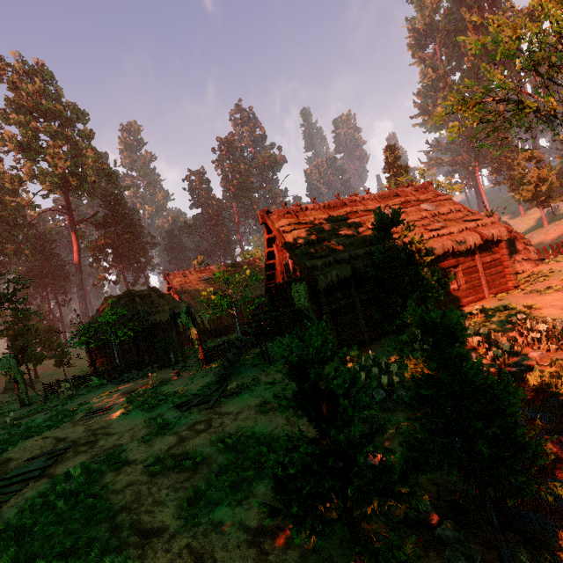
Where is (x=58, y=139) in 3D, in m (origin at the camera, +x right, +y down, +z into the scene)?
(-40.55, -25.83, 51.19)

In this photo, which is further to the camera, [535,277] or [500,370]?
[535,277]

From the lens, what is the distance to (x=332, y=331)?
12.4 m

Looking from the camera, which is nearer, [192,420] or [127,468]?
[127,468]

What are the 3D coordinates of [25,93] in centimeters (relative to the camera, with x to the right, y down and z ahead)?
(-4253, -3115, 4669)

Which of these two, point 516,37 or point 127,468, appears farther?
point 516,37

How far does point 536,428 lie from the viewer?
137 inches

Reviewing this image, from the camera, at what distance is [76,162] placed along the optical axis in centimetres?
5188

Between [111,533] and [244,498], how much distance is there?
8.55 ft

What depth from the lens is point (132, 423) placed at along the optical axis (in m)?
10.6

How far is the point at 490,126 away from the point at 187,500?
267ft

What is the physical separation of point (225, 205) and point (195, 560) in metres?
72.2

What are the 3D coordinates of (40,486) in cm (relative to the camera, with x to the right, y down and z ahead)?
(-659, 560, 768)

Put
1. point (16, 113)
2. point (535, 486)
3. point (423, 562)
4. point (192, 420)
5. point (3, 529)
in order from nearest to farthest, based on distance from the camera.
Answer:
point (535, 486) < point (423, 562) < point (3, 529) < point (192, 420) < point (16, 113)

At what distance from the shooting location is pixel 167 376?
55.8 ft

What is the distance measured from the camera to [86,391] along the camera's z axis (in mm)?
17984

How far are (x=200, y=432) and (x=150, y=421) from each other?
2.86 meters

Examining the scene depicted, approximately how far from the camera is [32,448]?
397 inches

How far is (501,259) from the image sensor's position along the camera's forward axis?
16.1m

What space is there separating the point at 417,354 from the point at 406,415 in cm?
342

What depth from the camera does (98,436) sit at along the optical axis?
33.2 ft

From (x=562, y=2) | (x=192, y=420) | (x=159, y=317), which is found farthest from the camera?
(x=159, y=317)

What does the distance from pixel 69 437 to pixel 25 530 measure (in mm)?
5172
